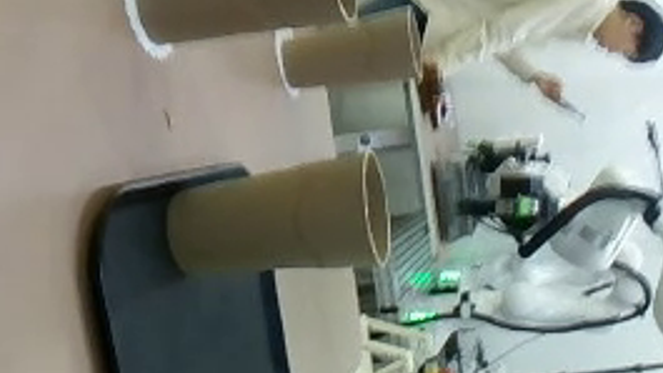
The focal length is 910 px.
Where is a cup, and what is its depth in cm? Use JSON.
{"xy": [308, 216], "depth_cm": 63.8}
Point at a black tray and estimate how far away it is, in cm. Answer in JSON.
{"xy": [191, 346], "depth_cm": 70.2}
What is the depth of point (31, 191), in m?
0.507
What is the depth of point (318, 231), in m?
0.639
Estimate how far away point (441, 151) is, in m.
2.592
